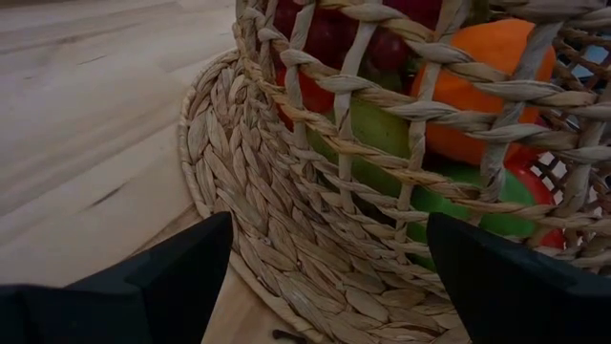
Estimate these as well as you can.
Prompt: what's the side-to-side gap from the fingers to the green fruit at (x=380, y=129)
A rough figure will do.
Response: right: 2 centimetres

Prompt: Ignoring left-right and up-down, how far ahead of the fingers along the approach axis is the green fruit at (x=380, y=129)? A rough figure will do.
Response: 3 centimetres

